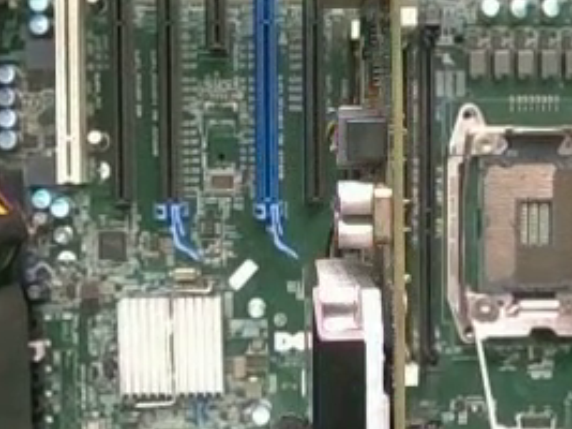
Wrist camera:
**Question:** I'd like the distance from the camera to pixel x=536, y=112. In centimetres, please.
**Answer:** 36.1 centimetres

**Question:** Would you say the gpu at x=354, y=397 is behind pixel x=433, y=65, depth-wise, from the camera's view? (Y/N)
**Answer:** N

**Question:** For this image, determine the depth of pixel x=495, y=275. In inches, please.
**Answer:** 14.2 inches

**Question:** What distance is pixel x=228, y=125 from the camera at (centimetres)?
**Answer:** 36.0 centimetres

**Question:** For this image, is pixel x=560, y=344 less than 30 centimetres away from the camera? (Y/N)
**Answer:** N

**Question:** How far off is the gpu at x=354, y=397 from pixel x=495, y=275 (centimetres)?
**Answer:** 24.2 centimetres

